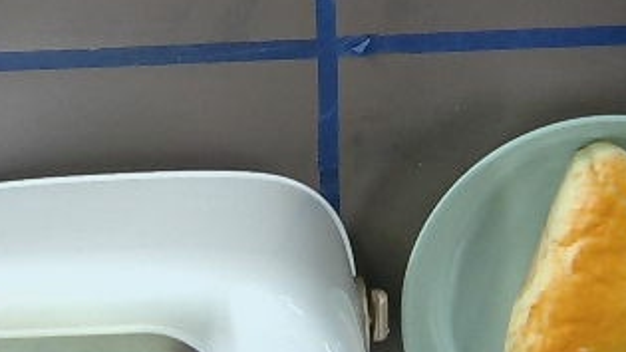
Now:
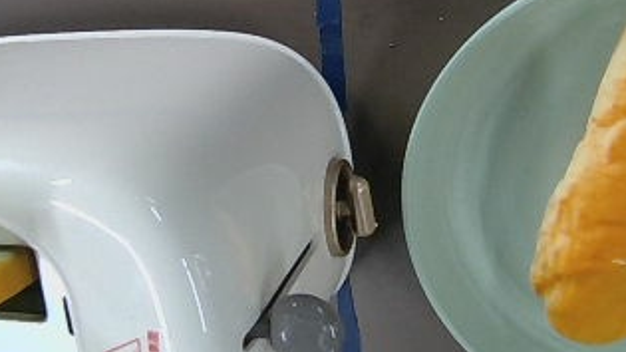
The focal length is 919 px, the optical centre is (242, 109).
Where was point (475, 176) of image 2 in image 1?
[450, 291]
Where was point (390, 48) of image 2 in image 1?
[378, 188]
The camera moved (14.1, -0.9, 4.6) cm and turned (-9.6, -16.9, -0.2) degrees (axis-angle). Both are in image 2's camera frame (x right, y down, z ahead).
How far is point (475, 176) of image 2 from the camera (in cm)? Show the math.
In image 1: (450, 291)
Lens distortion: small
Corrected for the turn = (450, 291) rotated by (9.6, 16.9, 0.2) degrees = (757, 147)
Disparity in x = 757 − 475 = 282 px
Pixels from centre = 757 − 242 = 515 px
Depth = (focal length × move right − pixels from centre × move ahead) ÷ disparity = (919 × 14.1 − 515 × 4.6) ÷ 282 = (12957.9 − 2369) ÷ 282 = 10588.9 ÷ 282 = 37.5 cm
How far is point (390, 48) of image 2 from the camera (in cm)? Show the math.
In image 1: (378, 188)
Lens distortion: small
Corrected for the turn = (378, 188) rotated by (9.6, 16.9, 0.2) degrees = (677, 34)
Disparity in x = 677 − 390 = 287 px
Pixels from centre = 677 − 242 = 435 px
Depth = (focal length × move right − pixels from centre × move ahead) ÷ disparity = (919 × 14.1 − 435 × 4.6) ÷ 287 = (12957.9 − 2001) ÷ 287 = 10956.9 ÷ 287 = 38.2 cm
